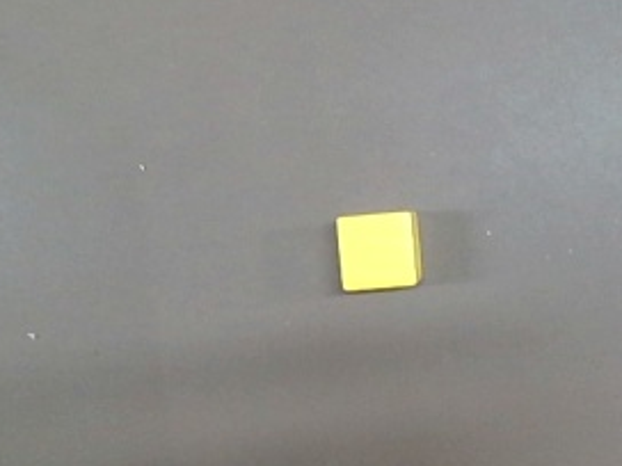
<question>Can I get the width of the yellow block located at x=380, y=256?</question>
<answer>2.2 inches</answer>
<question>From this vantage point, how far off is the yellow block located at x=380, y=256?</question>
<answer>24.0 inches</answer>
